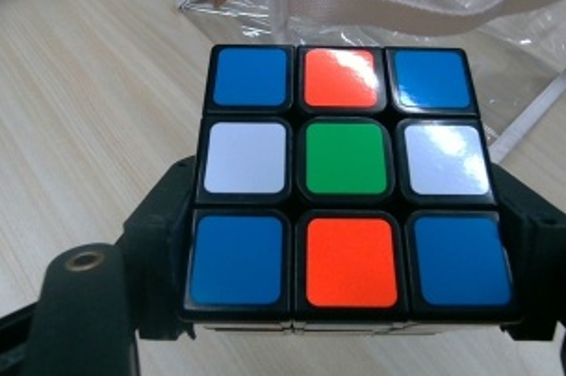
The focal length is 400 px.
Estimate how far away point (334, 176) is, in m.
0.08
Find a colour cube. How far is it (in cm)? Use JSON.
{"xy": [347, 241], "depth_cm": 7.1}
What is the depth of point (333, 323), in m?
0.07
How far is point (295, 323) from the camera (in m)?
0.07
